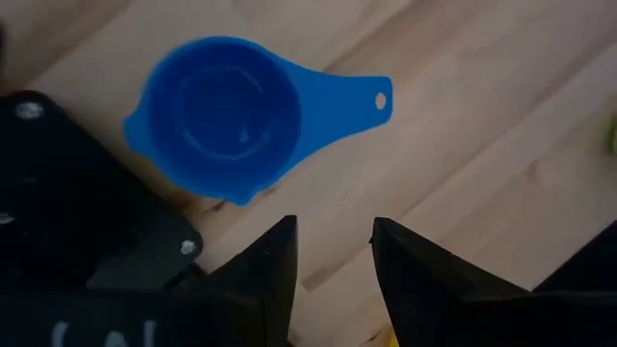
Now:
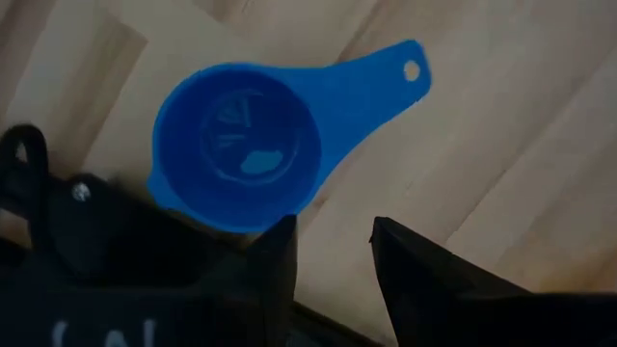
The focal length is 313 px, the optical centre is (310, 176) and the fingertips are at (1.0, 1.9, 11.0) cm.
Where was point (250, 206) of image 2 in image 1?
[212, 175]
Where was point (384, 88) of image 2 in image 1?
[361, 105]
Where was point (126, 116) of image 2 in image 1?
[98, 53]
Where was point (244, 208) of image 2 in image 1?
[207, 176]
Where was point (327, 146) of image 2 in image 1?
[304, 139]
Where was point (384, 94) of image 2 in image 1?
[359, 111]
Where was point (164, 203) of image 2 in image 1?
[136, 149]
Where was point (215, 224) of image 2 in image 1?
[178, 182]
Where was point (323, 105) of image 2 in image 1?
[311, 103]
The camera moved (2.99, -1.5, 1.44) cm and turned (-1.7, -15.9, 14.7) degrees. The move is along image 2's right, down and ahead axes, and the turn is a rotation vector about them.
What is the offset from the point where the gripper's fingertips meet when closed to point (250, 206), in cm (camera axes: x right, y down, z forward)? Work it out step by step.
Same point in image 1: (212, 175)
Lens distortion: small
Without the rotation = (212, 175) rotated by (1.7, 15.9, -14.7) degrees = (303, 179)
Parallax in x = 303 − 250 = 53 px
Pixels from centre = 303 − 310 = -7 px
Depth = (focal length × move right − pixels from centre × move ahead) ÷ parallax = (313 × 2.99 − (-7) × 1.44) ÷ 53 = (935.87 − (-10.08)) ÷ 53 = 945.95 ÷ 53 = 17.8 cm
Right of the camera = (x − centre x) × depth ÷ focal length = (250 − 310) × 17.8 ÷ 313 = -3.4 cm
Down from the camera = (y − centre y) × depth ÷ focal length = (206 − 176) × 17.8 ÷ 313 = 1.7 cm
Offset = (right, down, depth) − fingertips = (-3.4, 1.7, 17.8) − (1.0, 1.9, 11.0) = (-4.4, -0.2, 6.8) cm
Would closing now pinch that exact spot? no
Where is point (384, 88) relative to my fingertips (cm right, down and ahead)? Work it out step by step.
Same point in image 1: (361, 105)
Lens distortion: small
Without the rotation = (361, 105) rotated by (1.7, 15.9, -14.7) degrees = (433, 66)
Parallax in x = 433 − 384 = 49 px
Pixels from centre = 433 − 310 = 123 px
Depth = (focal length × move right − pixels from centre × move ahead) ÷ parallax = (313 × 2.99 − 123 × 1.44) ÷ 49 = (935.87 − 177.12) ÷ 49 = 758.75 ÷ 49 = 15.5 cm
Right of the camera = (x − centre x) × depth ÷ focal length = (384 − 310) × 15.5 ÷ 313 = 3.7 cm
Down from the camera = (y − centre y) × depth ÷ focal length = (88 − 176) × 15.5 ÷ 313 = -4.4 cm
Offset = (right, down, depth) − fingertips = (3.7, -4.4, 15.5) − (1.0, 1.9, 11.0) = (2.7, -6.3, 4.5) cm
Would closing now pinch that exact spot? no
